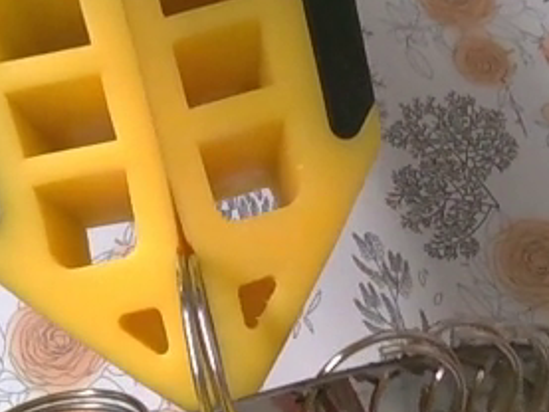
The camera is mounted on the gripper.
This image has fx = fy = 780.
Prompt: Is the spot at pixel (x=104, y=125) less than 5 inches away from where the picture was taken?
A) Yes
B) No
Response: A

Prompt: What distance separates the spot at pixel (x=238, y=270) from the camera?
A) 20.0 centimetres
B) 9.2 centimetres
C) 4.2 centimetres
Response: B

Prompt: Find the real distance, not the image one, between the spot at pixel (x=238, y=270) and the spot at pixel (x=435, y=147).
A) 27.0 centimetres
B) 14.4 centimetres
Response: A

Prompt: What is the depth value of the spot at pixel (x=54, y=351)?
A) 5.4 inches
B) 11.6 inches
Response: B

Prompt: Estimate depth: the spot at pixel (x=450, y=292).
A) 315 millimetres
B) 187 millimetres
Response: A

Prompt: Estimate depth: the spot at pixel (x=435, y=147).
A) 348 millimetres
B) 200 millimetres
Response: A

